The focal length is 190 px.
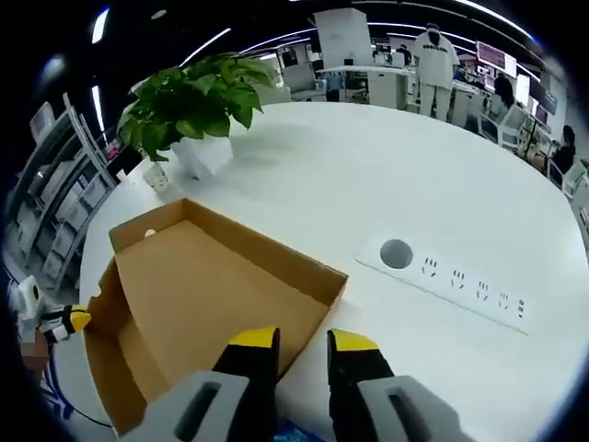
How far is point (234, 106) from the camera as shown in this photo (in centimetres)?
31.7

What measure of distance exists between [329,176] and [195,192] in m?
0.306

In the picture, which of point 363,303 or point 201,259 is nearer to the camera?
point 363,303

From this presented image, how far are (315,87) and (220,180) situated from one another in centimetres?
327.4

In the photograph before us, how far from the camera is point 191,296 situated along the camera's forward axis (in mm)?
177

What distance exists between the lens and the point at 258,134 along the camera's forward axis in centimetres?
53.4

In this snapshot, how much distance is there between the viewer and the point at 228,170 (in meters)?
0.421

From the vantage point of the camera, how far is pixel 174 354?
120mm

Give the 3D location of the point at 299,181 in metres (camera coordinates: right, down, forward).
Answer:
(-0.006, -0.100, 0.334)

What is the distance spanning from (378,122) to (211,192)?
0.487 metres

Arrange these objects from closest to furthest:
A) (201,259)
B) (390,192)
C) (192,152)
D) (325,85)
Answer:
(201,259), (390,192), (192,152), (325,85)

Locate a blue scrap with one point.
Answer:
[293,429]

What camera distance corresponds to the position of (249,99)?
286mm

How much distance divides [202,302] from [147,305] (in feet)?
0.242

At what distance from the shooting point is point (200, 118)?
276mm

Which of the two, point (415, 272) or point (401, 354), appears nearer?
point (401, 354)

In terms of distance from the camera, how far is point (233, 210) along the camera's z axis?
32.2 centimetres

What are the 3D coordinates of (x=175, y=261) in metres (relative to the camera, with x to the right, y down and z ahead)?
(-0.169, 0.031, 0.216)
